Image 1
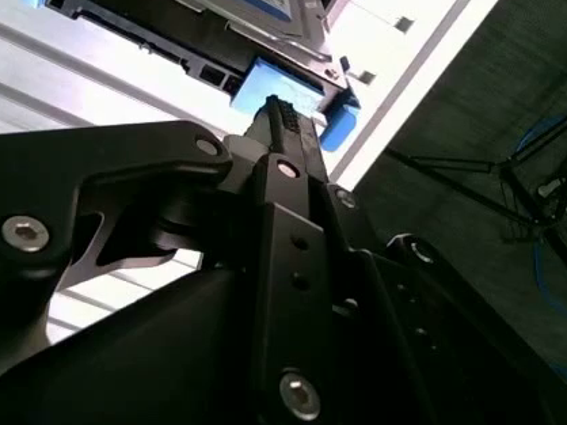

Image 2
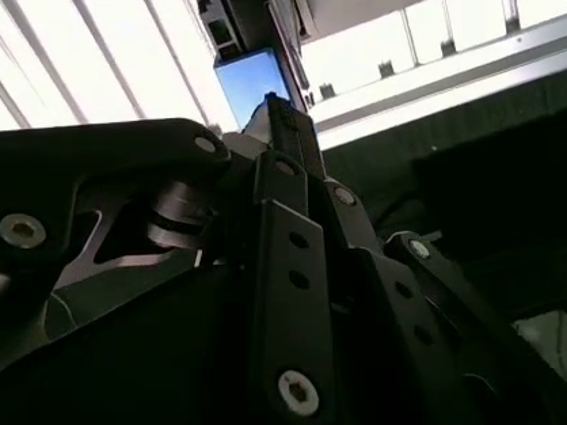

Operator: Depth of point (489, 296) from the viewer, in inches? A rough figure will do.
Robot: roughly 44 in
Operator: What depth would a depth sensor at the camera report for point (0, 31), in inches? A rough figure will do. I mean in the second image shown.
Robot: roughly 12 in
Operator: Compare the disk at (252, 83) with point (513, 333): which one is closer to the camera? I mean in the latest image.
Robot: point (513, 333)
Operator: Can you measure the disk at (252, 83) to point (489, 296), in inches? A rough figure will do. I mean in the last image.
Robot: roughly 41 in
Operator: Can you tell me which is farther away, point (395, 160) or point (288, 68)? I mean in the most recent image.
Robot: point (395, 160)
